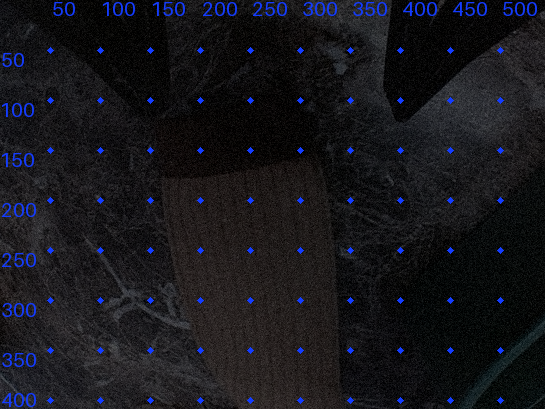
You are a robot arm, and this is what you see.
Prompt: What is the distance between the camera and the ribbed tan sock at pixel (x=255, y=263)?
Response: About 140 mm from the camera.

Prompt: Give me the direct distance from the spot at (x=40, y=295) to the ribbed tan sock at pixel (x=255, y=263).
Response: It's about 170 mm.

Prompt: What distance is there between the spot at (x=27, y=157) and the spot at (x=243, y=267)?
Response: approx 168 mm

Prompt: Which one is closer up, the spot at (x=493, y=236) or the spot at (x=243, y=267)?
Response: The spot at (x=493, y=236), I think.

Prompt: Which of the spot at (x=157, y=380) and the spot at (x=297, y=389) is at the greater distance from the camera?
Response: Looks like the spot at (x=157, y=380).

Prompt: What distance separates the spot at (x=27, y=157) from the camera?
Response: I'd estimate 147 mm.

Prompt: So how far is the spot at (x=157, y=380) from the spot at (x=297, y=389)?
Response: 94 mm

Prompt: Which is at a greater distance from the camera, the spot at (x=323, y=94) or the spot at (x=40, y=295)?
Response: the spot at (x=40, y=295)

